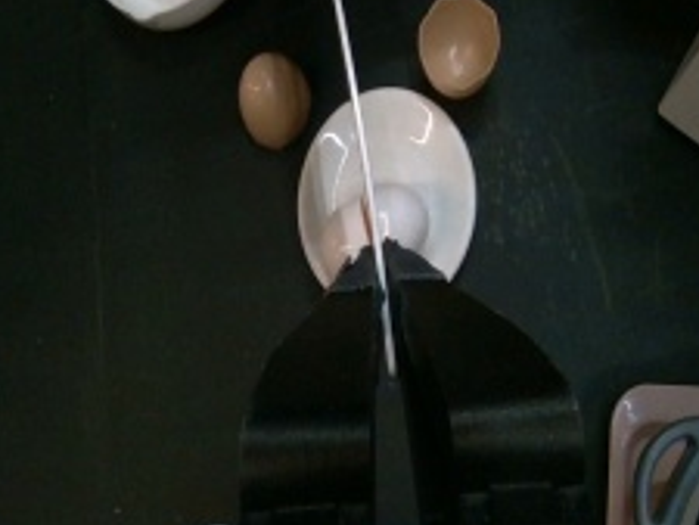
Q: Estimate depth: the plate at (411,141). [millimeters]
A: 283 millimetres
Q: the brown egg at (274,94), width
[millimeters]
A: 40 millimetres
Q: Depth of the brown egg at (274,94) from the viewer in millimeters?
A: 286 millimetres
